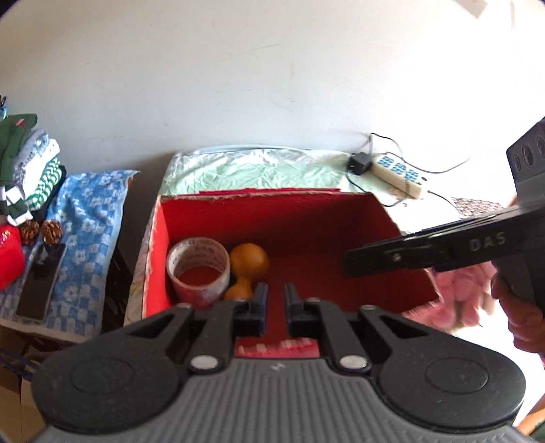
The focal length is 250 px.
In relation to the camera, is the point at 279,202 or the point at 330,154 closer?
the point at 279,202

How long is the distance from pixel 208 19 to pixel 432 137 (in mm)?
733

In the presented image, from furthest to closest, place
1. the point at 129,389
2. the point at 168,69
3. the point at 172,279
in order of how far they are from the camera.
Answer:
the point at 168,69
the point at 172,279
the point at 129,389

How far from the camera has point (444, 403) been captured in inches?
1.45

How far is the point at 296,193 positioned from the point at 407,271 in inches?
6.71

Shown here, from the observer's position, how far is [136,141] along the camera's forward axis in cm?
55.3

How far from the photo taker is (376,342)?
0.07 metres

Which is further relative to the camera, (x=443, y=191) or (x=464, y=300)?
(x=443, y=191)

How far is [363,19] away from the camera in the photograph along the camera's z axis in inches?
16.53

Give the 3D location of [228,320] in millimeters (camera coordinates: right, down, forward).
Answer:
(-18, 33, 81)

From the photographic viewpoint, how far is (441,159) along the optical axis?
75.4cm

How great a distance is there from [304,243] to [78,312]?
1.226 feet

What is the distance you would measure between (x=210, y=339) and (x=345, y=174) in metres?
0.60

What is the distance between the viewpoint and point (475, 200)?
931mm

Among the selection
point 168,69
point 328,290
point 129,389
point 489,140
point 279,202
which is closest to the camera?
point 129,389

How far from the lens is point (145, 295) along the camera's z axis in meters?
0.18

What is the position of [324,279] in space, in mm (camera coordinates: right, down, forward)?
(66, 82, 376)

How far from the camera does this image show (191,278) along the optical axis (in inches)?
13.45

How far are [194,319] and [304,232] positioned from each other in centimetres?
28.8

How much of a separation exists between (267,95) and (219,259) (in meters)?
0.41

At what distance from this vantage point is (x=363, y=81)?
0.54 m

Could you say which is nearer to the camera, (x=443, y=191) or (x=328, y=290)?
(x=328, y=290)

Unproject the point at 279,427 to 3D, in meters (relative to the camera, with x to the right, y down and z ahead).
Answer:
(0.000, 0.040, 0.038)
